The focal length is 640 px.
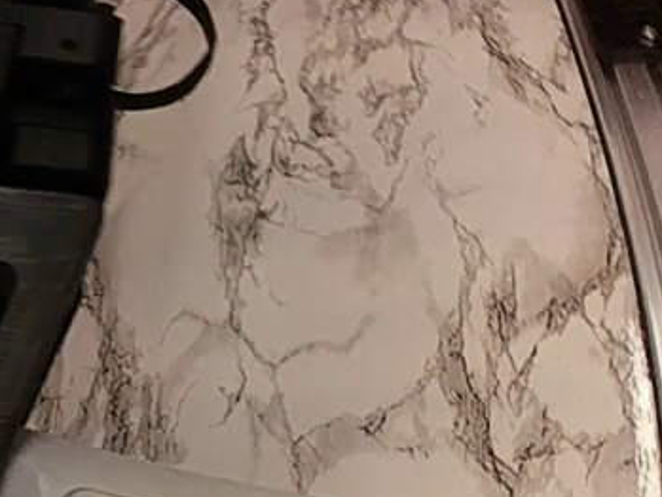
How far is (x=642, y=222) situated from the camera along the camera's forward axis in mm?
301

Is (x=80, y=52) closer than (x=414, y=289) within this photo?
Yes

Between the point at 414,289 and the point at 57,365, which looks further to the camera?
the point at 57,365

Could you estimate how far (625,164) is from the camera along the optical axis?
321 mm

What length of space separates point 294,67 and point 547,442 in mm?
286

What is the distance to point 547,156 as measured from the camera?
33.5 cm

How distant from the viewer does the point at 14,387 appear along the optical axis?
0.344ft

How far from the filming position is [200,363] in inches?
12.54

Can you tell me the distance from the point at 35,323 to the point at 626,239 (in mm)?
279

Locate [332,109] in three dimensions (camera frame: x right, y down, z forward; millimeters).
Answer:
(2, -86, 390)

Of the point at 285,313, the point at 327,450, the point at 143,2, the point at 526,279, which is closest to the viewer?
the point at 327,450

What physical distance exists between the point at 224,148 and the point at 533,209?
0.191 metres

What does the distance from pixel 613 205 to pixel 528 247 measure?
0.053 m

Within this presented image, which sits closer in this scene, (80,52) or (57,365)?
(80,52)

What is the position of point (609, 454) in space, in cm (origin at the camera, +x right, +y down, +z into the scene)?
(12.1, 8.6, 24.8)

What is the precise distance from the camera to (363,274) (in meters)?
0.324

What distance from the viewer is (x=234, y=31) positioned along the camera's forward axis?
459 millimetres

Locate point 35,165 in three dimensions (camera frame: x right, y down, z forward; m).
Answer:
(-0.052, -0.015, 0.105)

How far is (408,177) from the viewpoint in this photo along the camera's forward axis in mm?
349

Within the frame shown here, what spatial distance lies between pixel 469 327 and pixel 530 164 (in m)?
0.101

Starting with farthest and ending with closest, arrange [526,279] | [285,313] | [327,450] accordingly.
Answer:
[285,313]
[526,279]
[327,450]

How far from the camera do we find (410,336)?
30.0 centimetres

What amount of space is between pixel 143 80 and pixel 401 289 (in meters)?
0.267
